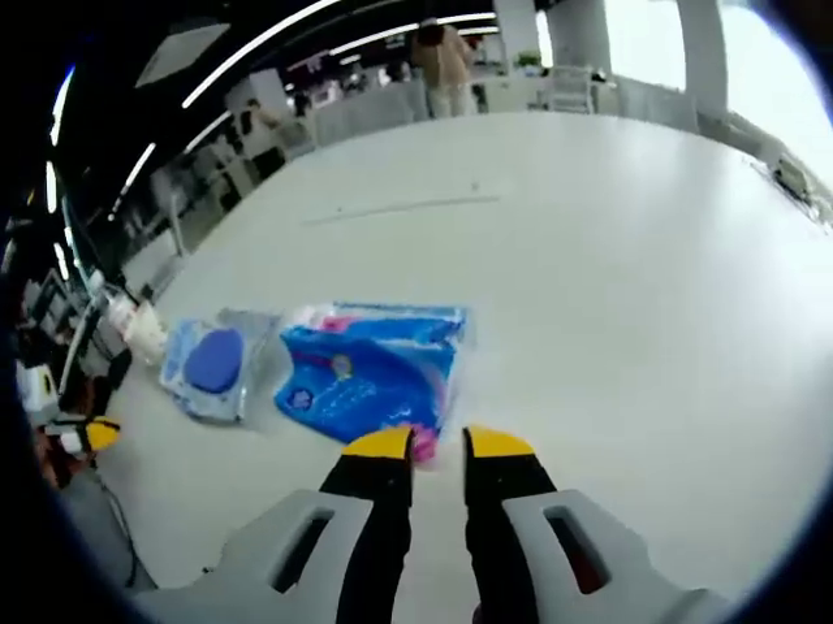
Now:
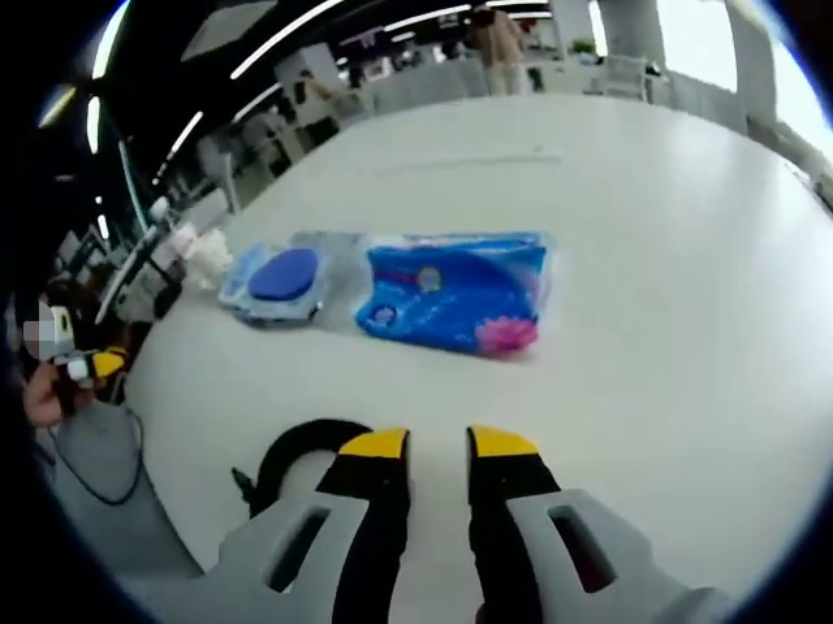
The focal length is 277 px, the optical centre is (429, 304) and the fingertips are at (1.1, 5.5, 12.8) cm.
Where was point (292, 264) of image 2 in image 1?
[219, 349]
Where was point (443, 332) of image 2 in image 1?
[353, 428]
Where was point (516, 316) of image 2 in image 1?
[421, 422]
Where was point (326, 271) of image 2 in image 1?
[250, 355]
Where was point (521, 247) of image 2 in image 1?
[431, 345]
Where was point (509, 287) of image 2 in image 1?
[417, 386]
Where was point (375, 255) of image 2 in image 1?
[290, 340]
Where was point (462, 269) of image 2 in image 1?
[371, 361]
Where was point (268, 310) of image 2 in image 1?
[202, 403]
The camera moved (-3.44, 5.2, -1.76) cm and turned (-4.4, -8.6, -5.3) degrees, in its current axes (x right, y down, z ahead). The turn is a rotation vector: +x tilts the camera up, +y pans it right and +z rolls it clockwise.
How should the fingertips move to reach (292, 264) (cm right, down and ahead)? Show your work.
Same point in image 1: (219, 349)
Lens distortion: too large to triangulate
Depth by eye ≈ 27.5 cm
Right of the camera ≈ -15.0 cm
Down from the camera ≈ -4.4 cm
From the fingertips = (right, down, depth) - fingertips = (-15.0, -4.4, 27.5) - (1.1, 5.5, 12.8) = (-16.1, -9.9, 14.7) cm
Between the fingers? no
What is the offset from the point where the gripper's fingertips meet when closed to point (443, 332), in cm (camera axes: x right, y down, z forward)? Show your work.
Same point in image 1: (353, 428)
Lens distortion: too large to triangulate
Depth by eye ≈ 17.5 cm
Right of the camera = (x - centre x) · depth / focal length = (443 - 429) · 17.5 / 277 = 0.9 cm
Down from the camera = (y - centre y) · depth / focal length = (332 - 304) · 17.5 / 277 = 1.8 cm
From the fingertips = (right, down, depth) - fingertips = (0.9, 1.8, 17.5) - (1.1, 5.5, 12.8) = (-0.2, -3.7, 4.7) cm
Between the fingers? no
